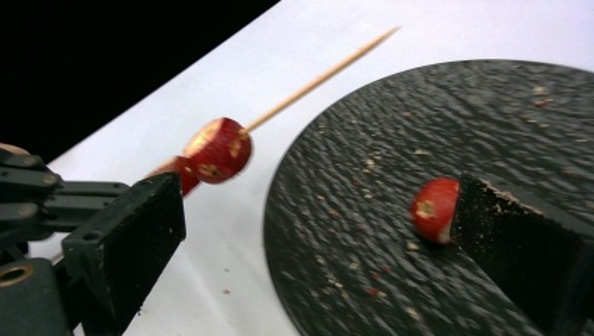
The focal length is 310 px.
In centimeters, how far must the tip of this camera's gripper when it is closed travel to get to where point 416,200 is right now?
5.9

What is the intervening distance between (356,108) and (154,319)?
7.76 inches

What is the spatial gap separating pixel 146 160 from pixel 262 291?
22.0 centimetres

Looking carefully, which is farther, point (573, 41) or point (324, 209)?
point (573, 41)

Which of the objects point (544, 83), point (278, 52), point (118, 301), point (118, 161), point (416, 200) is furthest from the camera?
point (278, 52)

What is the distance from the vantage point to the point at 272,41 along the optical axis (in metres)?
0.412

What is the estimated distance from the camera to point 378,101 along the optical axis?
22.1cm

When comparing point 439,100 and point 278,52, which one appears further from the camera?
point 278,52

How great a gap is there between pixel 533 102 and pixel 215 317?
22.4cm

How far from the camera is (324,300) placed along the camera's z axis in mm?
145

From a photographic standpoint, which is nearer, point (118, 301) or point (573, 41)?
point (118, 301)

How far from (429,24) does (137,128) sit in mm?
358

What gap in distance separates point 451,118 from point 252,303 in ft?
0.551

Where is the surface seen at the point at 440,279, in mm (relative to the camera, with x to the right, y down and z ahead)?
(66, 51, 139)

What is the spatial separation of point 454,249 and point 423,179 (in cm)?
4.5

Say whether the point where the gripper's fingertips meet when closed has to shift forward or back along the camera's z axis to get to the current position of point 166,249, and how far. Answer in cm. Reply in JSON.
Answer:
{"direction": "back", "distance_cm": 3.0}

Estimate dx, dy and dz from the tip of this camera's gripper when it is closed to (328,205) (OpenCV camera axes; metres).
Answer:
(0.011, 0.014, 0.074)

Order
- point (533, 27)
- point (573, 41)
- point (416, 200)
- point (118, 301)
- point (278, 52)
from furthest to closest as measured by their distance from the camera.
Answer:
point (278, 52) > point (533, 27) > point (573, 41) > point (416, 200) > point (118, 301)

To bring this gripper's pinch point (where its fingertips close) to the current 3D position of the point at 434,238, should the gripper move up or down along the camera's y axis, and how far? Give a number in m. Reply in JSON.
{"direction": "down", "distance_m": 0.024}

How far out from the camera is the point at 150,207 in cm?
7.6

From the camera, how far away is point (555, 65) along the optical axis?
0.178 meters

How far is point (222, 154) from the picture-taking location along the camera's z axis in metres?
0.130

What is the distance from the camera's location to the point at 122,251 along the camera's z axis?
6.5cm

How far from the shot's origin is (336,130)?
21.8 cm

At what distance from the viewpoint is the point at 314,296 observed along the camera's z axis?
0.483 feet

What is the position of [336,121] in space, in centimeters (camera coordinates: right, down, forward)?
(3.0, -3.5, 22.2)

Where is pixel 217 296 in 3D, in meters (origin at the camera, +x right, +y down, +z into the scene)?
(-0.048, 0.079, 0.188)
